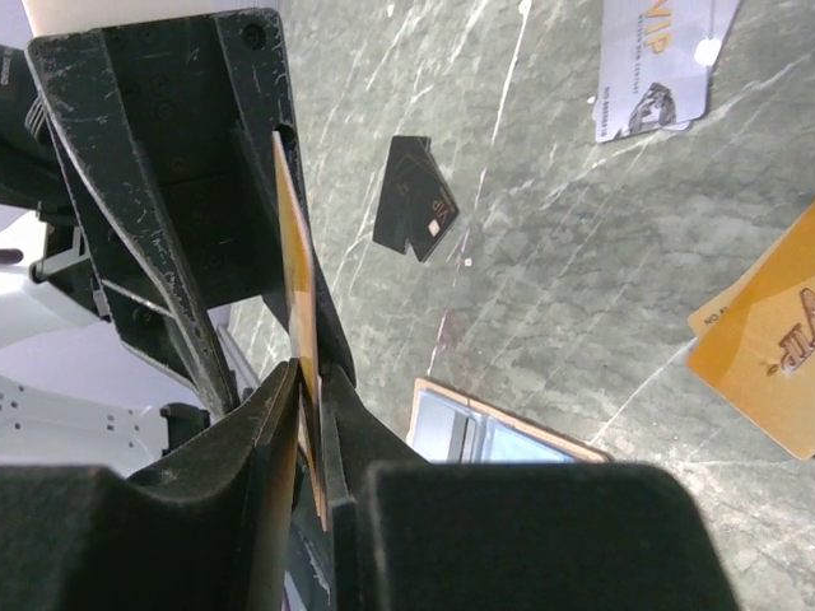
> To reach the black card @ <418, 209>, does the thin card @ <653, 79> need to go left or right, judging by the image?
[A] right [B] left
B
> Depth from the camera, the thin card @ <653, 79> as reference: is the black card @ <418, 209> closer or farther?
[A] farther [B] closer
A
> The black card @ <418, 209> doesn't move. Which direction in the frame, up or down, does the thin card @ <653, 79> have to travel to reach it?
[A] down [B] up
A
